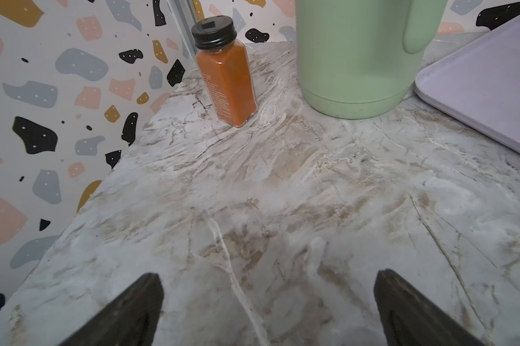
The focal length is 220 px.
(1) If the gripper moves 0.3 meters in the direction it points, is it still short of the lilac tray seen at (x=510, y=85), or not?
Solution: no
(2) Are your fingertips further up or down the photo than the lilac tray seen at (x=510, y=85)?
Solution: down
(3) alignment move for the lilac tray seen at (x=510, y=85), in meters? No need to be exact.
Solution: 0.27 meters right; 0.04 meters up
